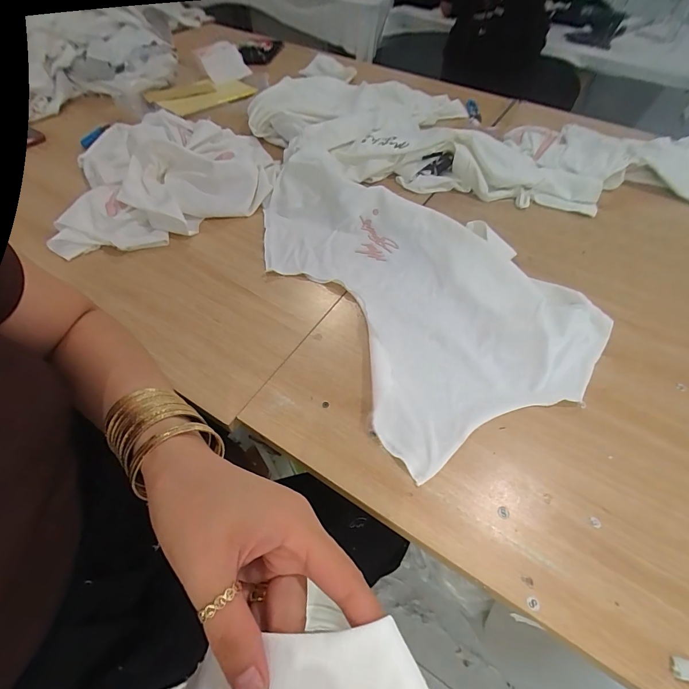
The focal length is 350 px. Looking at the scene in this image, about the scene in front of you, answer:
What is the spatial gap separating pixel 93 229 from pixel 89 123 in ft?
1.75

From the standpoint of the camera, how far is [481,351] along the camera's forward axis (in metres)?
0.47

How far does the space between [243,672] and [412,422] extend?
0.30 metres

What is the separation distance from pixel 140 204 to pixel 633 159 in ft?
3.09

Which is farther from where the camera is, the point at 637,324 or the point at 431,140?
the point at 431,140

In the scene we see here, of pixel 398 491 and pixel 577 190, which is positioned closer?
pixel 398 491

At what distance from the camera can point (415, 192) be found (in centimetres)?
70.4

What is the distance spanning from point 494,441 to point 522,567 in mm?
124

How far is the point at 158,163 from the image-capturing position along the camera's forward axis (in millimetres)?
613

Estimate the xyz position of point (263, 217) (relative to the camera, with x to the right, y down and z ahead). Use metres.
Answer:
(-0.152, -0.239, 0.656)

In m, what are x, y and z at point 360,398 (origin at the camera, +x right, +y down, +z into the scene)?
(0.020, 0.067, 0.433)

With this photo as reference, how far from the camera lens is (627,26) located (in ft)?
3.95

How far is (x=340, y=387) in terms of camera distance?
439mm

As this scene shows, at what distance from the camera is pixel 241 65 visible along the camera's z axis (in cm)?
110.8

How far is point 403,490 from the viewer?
1.210 ft

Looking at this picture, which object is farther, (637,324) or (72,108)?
(72,108)

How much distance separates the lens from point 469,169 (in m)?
0.67

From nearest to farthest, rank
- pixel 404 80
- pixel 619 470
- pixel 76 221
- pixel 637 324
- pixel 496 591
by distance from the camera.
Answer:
pixel 496 591 < pixel 619 470 < pixel 637 324 < pixel 76 221 < pixel 404 80

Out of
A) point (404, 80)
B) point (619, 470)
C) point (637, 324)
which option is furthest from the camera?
point (404, 80)

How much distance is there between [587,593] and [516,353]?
253 mm

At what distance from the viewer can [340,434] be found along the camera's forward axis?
40.6 cm

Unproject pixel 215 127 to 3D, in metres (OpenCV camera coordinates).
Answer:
(-0.265, -0.447, 0.717)

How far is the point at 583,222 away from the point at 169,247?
29.71 inches
